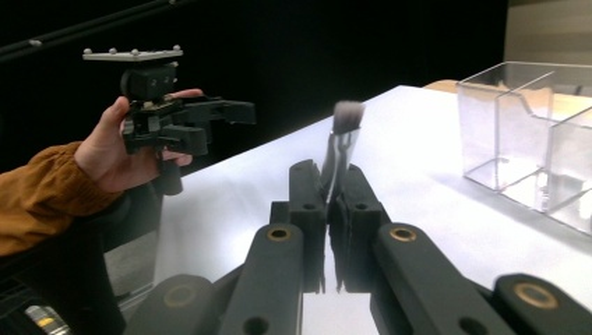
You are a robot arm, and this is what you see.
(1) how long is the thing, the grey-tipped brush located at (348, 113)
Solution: 0.028m
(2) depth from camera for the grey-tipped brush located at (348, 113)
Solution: 0.073m
